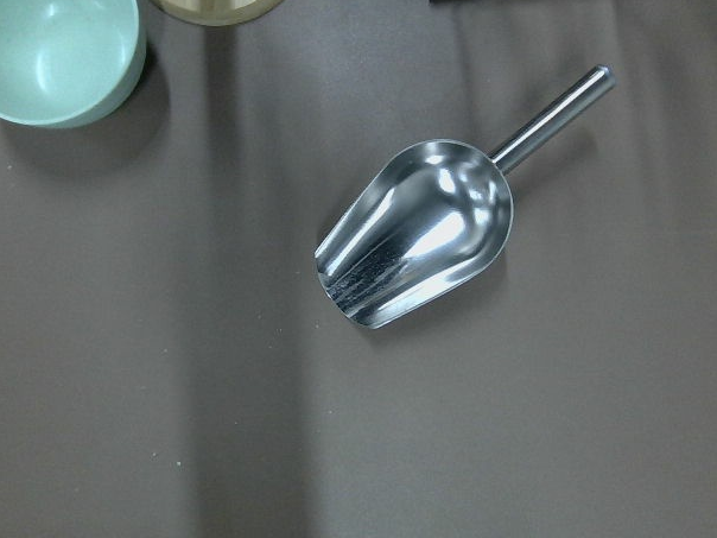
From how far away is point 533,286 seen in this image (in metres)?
0.403

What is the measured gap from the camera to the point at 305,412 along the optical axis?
40.3 cm

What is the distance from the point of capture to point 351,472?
0.399 m

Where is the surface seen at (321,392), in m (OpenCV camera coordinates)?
(-0.028, 0.091, 0.404)

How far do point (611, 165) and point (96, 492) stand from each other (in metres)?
0.452

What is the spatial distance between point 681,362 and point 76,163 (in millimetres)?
476

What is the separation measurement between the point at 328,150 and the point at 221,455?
0.241 meters

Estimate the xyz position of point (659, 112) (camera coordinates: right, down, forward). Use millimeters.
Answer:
(225, -117, 409)

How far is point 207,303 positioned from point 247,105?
0.155 metres

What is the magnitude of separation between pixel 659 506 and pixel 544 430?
3.78 inches

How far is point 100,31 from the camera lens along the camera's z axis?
421 millimetres

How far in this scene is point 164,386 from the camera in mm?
409

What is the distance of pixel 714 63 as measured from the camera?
410mm

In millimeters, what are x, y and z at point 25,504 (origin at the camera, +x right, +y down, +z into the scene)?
(-248, 175, 407)

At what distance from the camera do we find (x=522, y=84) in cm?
41.5

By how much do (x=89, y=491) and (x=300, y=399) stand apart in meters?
0.171

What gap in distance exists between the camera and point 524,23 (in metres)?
0.418

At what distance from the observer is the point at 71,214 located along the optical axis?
42.2 centimetres
